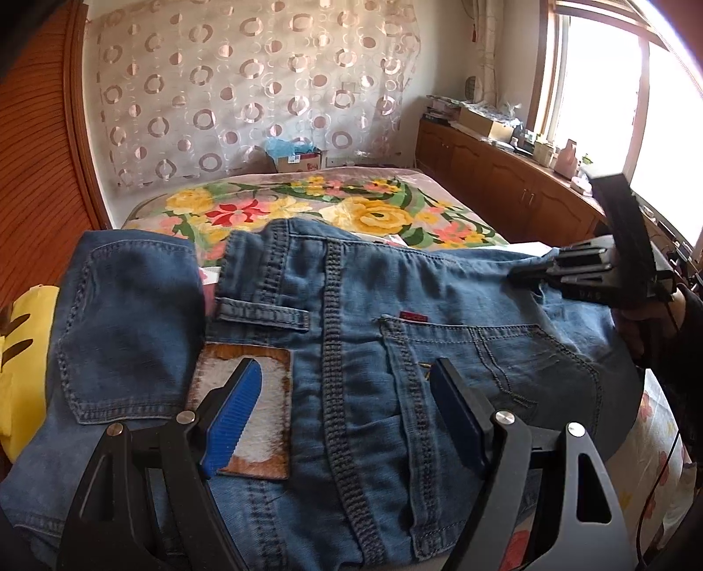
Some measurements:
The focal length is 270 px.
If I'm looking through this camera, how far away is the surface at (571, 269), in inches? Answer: Around 7.4 inches.
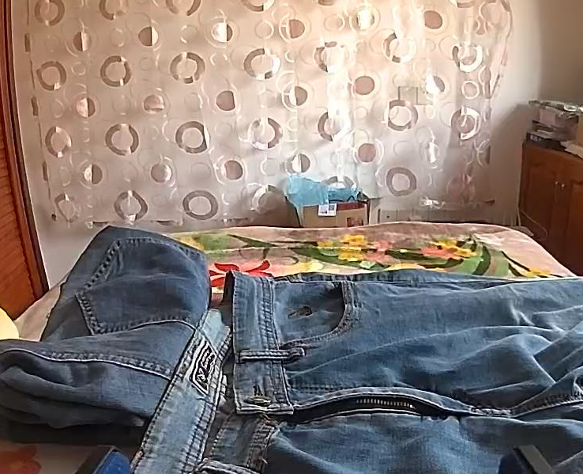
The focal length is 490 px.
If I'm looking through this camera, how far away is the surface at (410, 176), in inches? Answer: Around 85.8 inches.
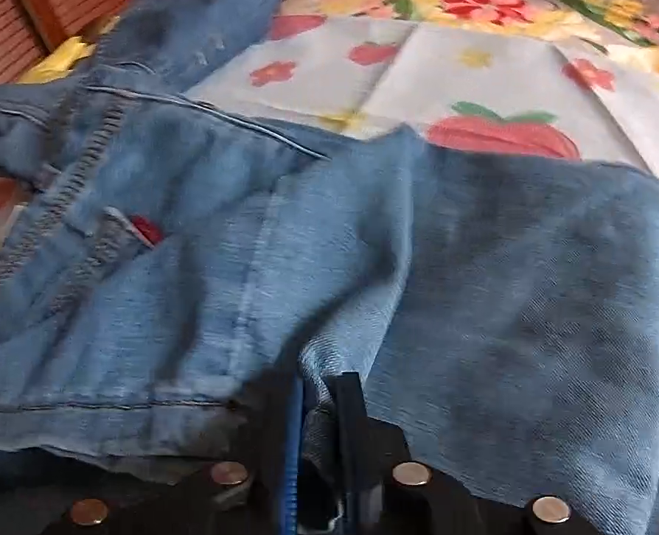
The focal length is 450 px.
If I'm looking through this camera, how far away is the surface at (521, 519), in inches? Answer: Around 2.6 inches.
